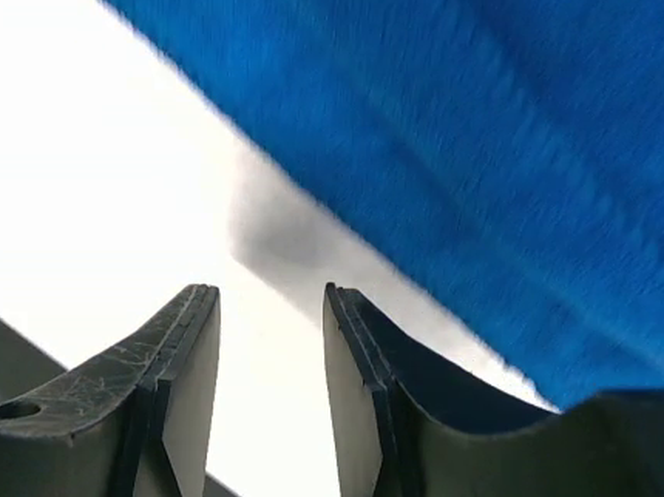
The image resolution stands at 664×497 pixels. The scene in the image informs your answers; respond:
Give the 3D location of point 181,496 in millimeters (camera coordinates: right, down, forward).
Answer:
(-25, 40, 99)

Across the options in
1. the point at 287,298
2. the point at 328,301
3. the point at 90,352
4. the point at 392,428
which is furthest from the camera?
the point at 90,352

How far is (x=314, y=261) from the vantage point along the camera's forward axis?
6.43 inches

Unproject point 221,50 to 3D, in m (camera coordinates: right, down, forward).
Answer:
(-0.024, -0.043, 0.127)

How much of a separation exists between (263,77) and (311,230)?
43 mm

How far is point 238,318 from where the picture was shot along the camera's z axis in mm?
181

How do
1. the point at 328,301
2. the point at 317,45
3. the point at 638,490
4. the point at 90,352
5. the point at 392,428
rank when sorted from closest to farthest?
1. the point at 638,490
2. the point at 392,428
3. the point at 317,45
4. the point at 328,301
5. the point at 90,352

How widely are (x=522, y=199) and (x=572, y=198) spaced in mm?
10

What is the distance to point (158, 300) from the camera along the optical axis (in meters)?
0.181

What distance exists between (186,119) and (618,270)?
108 millimetres

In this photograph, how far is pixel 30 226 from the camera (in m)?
0.170

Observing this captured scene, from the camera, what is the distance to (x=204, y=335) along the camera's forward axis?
124 mm

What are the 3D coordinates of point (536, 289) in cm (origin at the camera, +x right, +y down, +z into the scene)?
(5.0, 1.0, 15.7)

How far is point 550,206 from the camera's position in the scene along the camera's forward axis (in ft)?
0.459

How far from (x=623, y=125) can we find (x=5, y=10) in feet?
0.447

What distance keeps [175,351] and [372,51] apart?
7.0 cm

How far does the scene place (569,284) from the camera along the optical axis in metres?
0.154

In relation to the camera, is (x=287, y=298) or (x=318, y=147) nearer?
(x=318, y=147)

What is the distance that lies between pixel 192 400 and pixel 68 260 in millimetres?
89

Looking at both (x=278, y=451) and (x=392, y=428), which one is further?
(x=278, y=451)

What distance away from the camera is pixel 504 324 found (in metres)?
0.166

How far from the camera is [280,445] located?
0.219m
